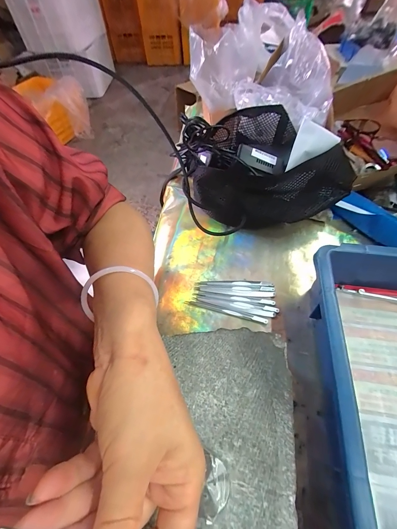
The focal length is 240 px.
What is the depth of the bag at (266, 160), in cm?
38.3
